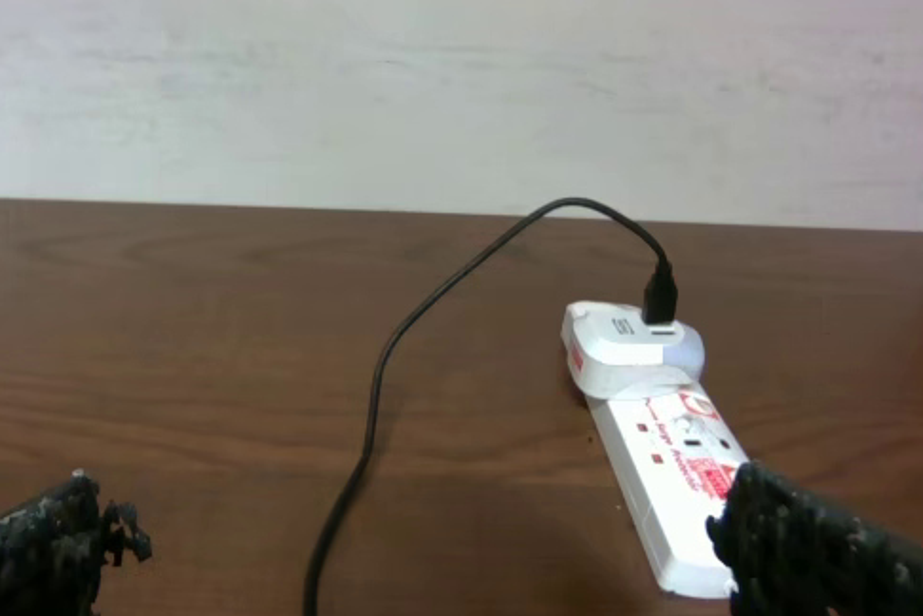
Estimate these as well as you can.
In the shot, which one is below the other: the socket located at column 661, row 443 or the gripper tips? the gripper tips
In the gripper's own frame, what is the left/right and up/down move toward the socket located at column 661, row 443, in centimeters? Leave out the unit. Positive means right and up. 13.4, -12.3
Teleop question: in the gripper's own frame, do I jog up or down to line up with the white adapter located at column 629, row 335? down
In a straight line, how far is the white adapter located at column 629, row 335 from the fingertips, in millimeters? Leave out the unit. 277
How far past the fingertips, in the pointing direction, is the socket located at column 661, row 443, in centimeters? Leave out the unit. 18.7
